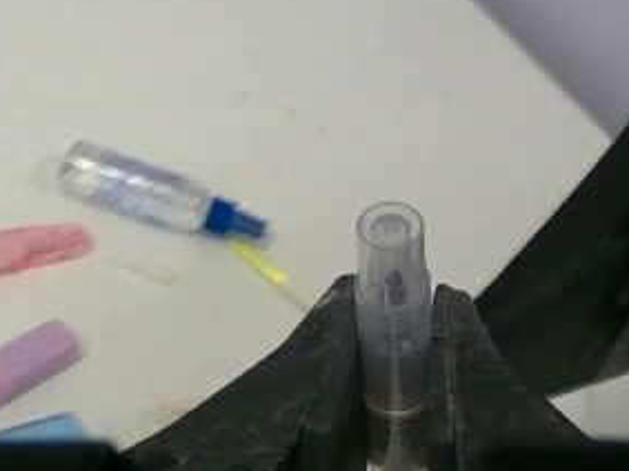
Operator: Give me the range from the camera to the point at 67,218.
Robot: 56.2 centimeters
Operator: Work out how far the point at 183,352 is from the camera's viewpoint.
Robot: 53.1 centimeters
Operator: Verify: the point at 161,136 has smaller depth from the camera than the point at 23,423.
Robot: No
